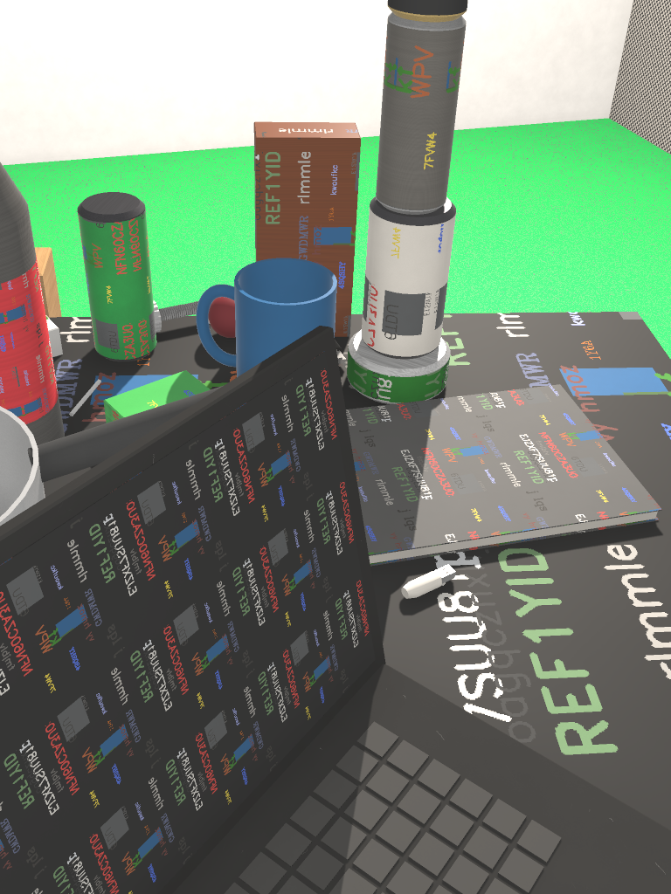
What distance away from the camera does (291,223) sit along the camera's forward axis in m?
0.800

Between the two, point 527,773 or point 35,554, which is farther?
point 527,773

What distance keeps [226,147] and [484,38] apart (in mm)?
1156

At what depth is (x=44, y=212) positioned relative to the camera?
3.285 m

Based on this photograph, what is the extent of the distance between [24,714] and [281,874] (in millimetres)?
166

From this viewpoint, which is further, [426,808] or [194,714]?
[426,808]

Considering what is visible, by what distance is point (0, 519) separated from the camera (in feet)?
1.688

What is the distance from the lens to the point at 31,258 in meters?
0.629

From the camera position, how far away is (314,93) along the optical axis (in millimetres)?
3847

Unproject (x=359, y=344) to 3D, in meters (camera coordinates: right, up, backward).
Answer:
(0.020, 0.085, -0.794)

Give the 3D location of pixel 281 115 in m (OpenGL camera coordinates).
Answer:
(-0.216, 1.333, -3.856)

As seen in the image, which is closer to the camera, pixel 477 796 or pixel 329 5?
pixel 477 796

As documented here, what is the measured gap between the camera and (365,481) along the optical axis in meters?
0.688

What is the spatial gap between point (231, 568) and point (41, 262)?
1.866 meters

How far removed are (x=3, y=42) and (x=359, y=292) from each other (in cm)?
163.7

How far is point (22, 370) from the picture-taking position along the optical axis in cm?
65.4

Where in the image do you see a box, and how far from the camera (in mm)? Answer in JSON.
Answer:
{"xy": [309, 199], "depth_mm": 790}

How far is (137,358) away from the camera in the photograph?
2.692 ft
